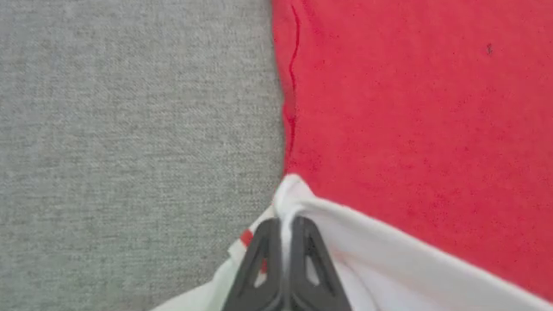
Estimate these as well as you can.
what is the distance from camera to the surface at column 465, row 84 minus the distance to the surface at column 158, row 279 ~4.0cm
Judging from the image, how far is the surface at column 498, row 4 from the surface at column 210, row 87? ~12.6cm
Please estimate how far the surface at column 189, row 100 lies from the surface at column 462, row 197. ~9.7cm
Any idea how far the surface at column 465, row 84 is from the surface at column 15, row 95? ~15.9cm
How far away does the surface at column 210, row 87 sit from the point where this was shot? ~14.9cm
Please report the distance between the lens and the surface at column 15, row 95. ~14.1cm
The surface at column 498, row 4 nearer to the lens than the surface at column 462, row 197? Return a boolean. False
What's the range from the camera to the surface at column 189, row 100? ~14.6cm
